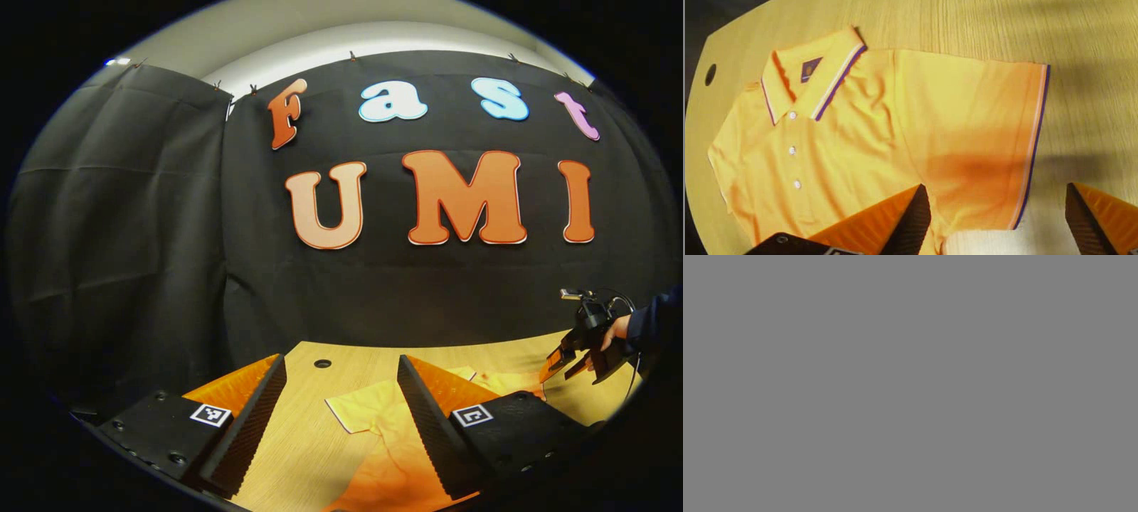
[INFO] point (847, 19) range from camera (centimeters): 32.2
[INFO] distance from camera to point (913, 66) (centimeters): 25.9
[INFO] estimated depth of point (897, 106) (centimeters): 25.4
